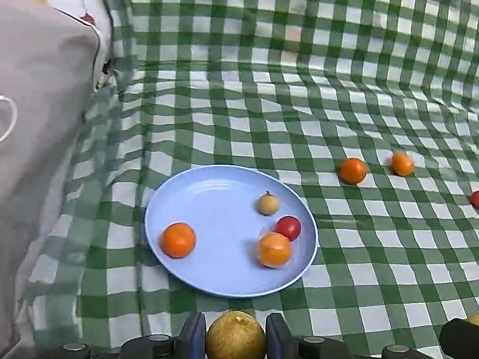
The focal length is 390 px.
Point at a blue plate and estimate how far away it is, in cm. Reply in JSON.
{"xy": [215, 199], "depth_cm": 47.6}
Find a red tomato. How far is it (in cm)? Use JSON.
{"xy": [287, 227], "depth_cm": 43.9}
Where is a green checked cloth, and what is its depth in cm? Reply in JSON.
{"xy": [293, 30], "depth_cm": 68.2}
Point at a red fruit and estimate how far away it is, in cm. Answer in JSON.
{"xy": [477, 199], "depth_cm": 54.6}
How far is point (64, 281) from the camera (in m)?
0.339
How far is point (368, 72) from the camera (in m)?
0.749
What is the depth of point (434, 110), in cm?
70.5
